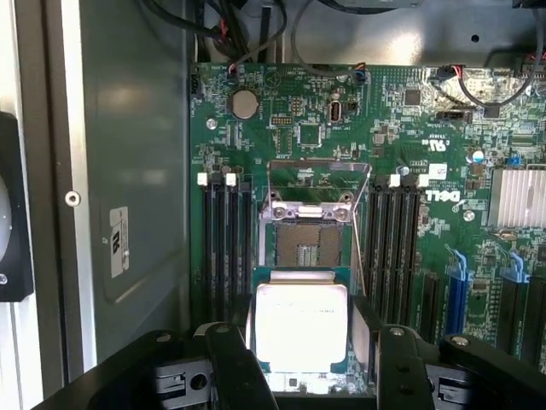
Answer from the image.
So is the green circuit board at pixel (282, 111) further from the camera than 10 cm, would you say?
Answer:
yep
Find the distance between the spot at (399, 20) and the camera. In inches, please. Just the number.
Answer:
9.7
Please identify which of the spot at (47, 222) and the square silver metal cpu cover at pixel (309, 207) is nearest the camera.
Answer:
spot at (47, 222)
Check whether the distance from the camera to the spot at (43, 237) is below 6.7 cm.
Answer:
nope
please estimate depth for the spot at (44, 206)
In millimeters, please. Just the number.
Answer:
104
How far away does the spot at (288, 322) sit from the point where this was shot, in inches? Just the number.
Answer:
5.4
